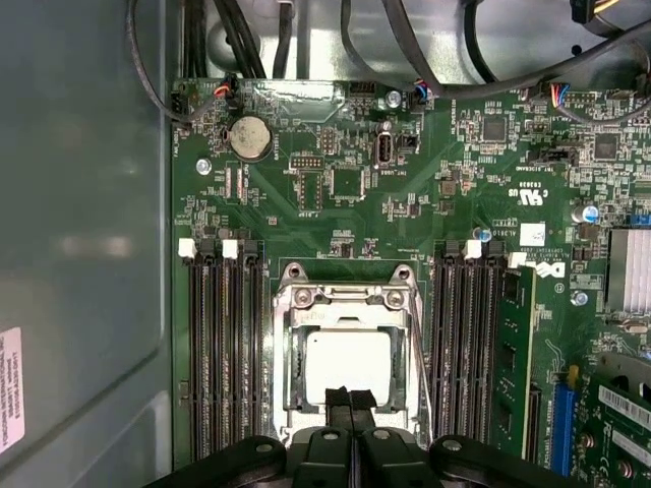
Query: The dull silver square cpu near x=346, y=360 — depth? Roughly is fine.
Result: 202 mm
Query: The spot at x=228, y=72 — depth? Roughly is fine.
Result: 217 mm
Query: How far away does the spot at x=597, y=55 sit from the point where this was shot? Roughly is fine.
Result: 186 mm
Query: How much distance lies between the thin silver metal cpu cover near x=346, y=316 and the dull silver square cpu near x=346, y=360, point to point? Roughly is fine.
Result: 22 mm
